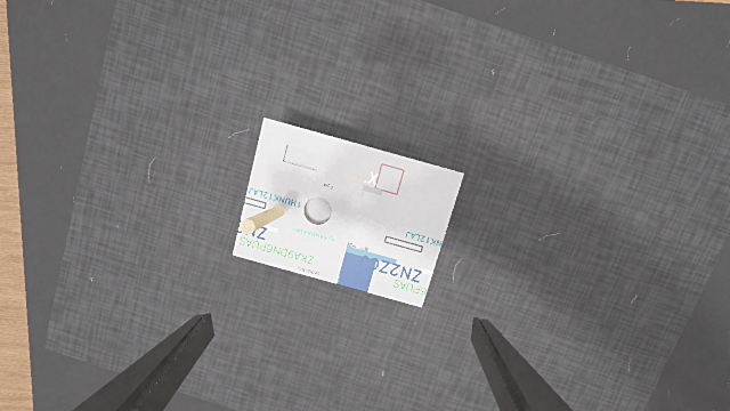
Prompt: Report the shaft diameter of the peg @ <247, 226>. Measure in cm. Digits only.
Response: 0.9

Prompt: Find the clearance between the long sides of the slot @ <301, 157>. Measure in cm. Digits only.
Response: 1.4

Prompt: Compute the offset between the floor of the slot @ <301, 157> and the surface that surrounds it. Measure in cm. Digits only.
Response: 0.3

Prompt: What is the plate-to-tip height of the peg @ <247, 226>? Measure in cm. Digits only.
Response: 6.6

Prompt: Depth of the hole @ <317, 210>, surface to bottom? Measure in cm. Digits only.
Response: 0.9

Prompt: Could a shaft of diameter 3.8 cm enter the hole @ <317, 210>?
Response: no

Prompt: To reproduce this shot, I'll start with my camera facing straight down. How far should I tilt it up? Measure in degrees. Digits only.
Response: 8

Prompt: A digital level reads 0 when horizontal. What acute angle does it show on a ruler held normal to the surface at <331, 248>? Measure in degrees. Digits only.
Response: 90

